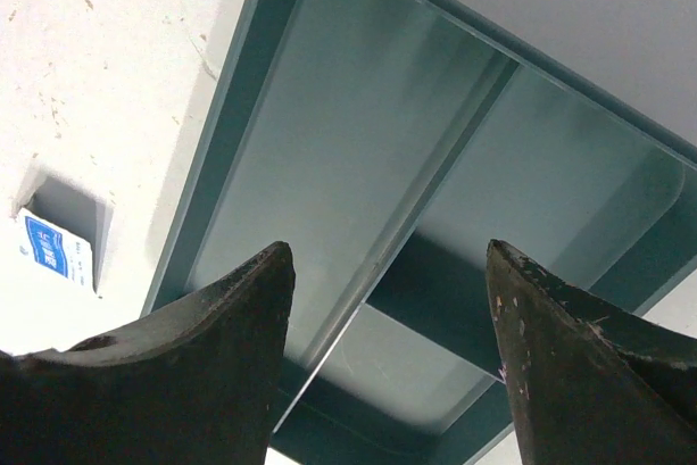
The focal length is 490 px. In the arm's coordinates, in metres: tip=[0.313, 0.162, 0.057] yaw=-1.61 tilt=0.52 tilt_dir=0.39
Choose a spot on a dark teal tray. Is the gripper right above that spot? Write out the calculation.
Dark teal tray: at (405, 141)
Spot straight below the gripper: (415, 195)
Offset right in the picture ≈ -0.005 m
Offset up in the picture ≈ 0.022 m
Picture right, in the arm's axes = (cos(yaw), sin(yaw)) = (cos(-1.61), sin(-1.61)) = (-0.039, -0.999)
Picture up, in the arm's axes = (-sin(yaw), cos(yaw)) = (0.999, -0.039)
Move = offset right * picture right + offset up * picture up = -0.005 * (-0.039, -0.999) + 0.022 * (0.999, -0.039) = (0.022, 0.004) m
New position = tip + move = (0.313, 0.162) + (0.022, 0.004) = (0.335, 0.166) m
Distance to move = sqrt(0.022^2 + 0.004^2) = 0.022 m
Lined up (within 0.02 m)? 0.022 >= 0.02, so no
